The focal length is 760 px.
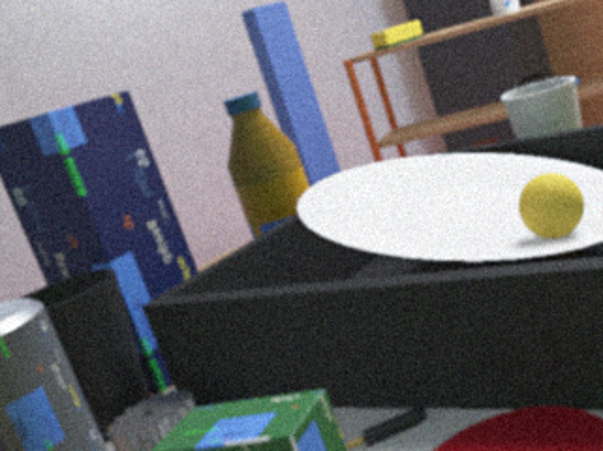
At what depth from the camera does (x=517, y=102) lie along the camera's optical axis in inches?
25.96

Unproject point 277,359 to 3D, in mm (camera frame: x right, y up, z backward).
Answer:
(-12, -80, -480)

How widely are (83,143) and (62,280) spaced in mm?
96

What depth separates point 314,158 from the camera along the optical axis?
224.2 cm

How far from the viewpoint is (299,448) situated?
0.291 metres

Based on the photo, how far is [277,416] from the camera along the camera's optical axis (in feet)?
1.003

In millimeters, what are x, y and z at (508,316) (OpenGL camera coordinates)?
(101, -46, -368)

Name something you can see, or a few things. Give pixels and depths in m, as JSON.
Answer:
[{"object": "can", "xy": [12, 435], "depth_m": 0.406}, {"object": "gear", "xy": [149, 425], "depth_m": 0.492}]

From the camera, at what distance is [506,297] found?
36.5 cm

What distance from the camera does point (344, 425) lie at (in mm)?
442

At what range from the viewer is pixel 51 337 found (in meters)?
0.427

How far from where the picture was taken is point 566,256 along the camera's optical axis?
54.8 centimetres
